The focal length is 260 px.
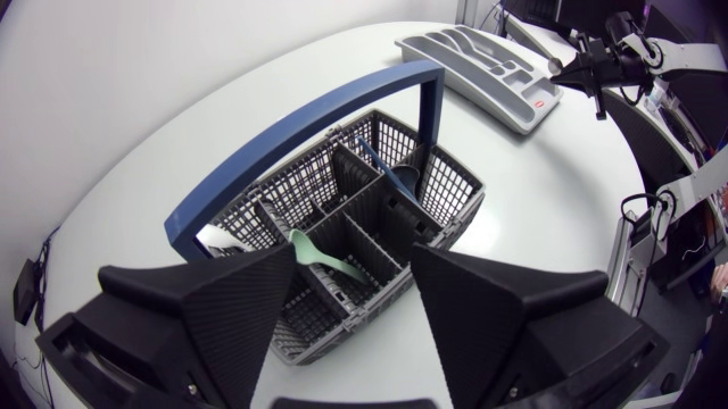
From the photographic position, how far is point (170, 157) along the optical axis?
436 mm

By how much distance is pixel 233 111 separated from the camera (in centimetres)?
49.7

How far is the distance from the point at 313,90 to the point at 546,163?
1.582 feet

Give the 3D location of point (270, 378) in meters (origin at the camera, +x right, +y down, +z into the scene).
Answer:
(-0.093, 0.217, 0.218)

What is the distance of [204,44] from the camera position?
484mm

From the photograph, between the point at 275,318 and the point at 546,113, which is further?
the point at 546,113

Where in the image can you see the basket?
(354, 193)

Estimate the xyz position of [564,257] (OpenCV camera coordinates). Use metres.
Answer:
(0.306, 0.104, 0.268)

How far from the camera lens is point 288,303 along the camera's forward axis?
26.7 cm

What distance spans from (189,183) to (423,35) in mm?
610

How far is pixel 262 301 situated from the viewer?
7.7cm

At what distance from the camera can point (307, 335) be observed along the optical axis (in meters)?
0.247

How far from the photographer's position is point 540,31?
818 millimetres

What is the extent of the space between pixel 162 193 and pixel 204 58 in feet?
1.165

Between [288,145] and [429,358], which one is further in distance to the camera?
[429,358]

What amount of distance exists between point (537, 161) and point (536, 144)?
46 millimetres

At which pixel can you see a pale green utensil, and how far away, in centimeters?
[321, 256], 20.1 centimeters

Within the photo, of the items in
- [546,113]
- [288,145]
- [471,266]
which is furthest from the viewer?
[546,113]

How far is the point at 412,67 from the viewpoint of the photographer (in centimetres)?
15.6
